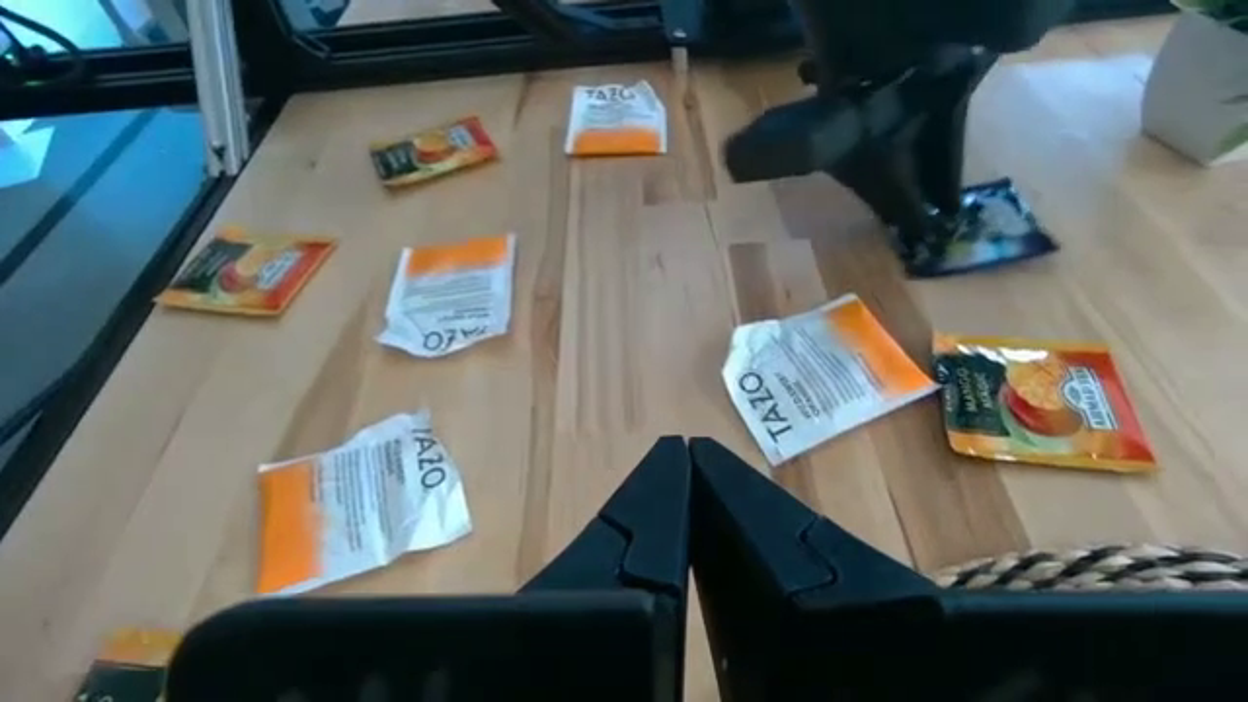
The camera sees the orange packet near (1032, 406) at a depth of 10 in.
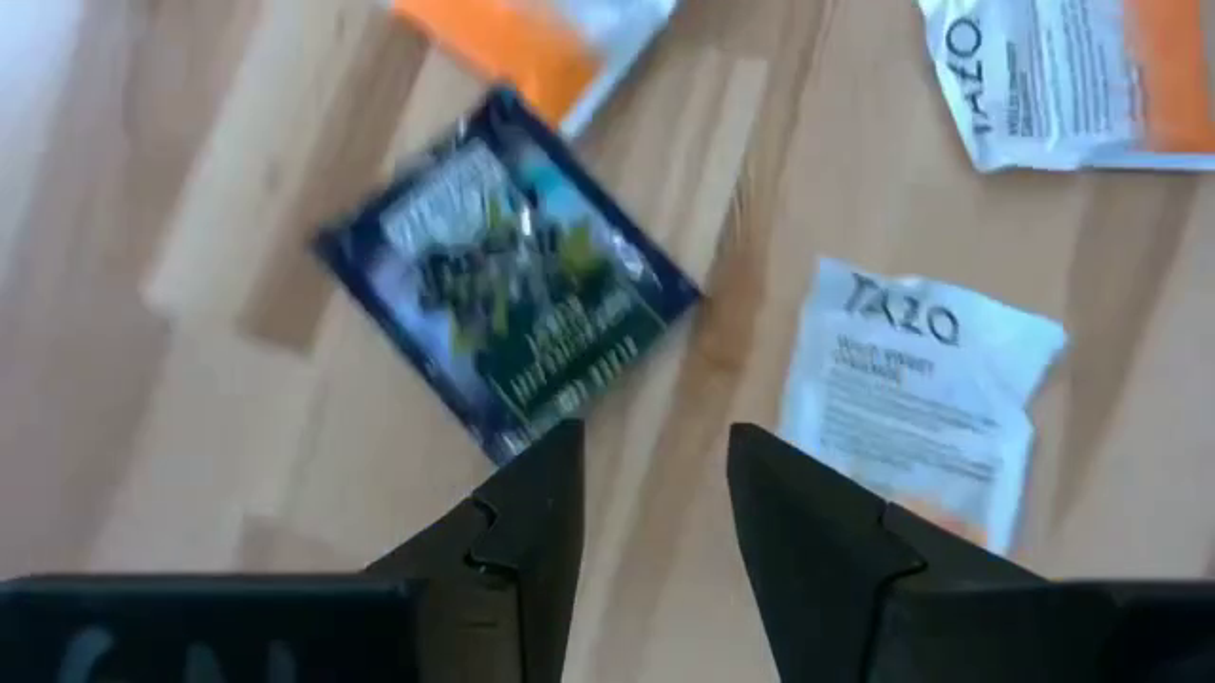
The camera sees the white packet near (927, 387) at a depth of 6 in.
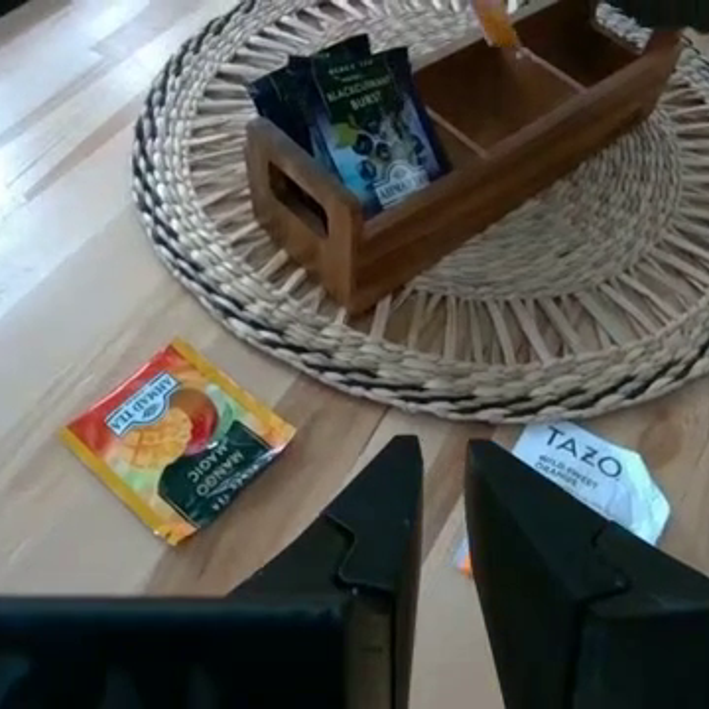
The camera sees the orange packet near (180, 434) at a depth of 10 in.
